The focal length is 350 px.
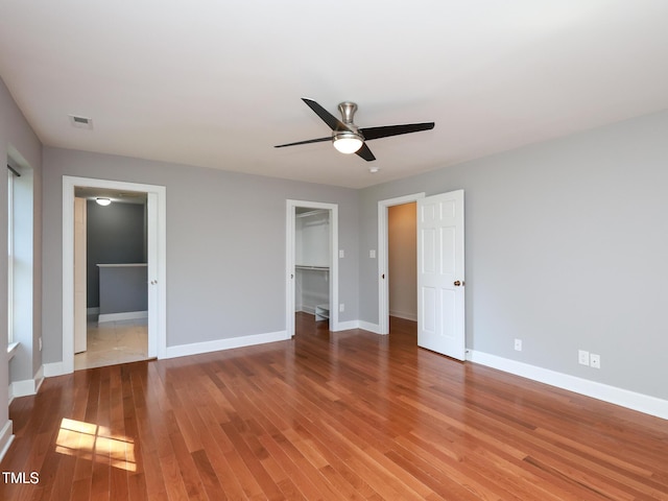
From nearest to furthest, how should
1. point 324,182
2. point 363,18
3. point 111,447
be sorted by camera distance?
point 363,18 → point 111,447 → point 324,182

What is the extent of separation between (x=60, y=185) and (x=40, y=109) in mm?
1212

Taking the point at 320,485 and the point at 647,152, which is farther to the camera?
the point at 647,152

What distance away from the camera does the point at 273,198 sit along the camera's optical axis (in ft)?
16.4

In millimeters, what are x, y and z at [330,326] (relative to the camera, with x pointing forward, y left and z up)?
(5664, 59, -1231)

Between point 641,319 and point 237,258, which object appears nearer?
point 641,319

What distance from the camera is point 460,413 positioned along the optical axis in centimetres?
273

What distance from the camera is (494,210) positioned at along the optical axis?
3873mm

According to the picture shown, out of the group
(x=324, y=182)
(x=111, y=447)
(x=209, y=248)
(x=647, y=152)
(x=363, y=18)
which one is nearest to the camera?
(x=363, y=18)

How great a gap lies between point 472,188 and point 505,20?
2.56 metres

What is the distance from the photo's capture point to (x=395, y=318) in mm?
6699

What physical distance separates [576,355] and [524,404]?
763mm

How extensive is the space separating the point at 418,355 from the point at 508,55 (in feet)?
11.0

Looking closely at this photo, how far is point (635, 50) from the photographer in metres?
1.91

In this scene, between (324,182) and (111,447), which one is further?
(324,182)

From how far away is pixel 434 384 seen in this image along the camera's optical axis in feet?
11.0

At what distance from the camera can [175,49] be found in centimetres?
191

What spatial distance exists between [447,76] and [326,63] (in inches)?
30.6

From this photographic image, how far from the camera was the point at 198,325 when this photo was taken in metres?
4.42

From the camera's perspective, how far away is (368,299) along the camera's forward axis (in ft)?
18.6

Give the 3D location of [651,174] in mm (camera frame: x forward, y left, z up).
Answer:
(2754, -2513, 598)

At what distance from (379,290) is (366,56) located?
3903 mm

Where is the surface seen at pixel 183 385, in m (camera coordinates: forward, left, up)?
(3.33, 1.44, -1.29)
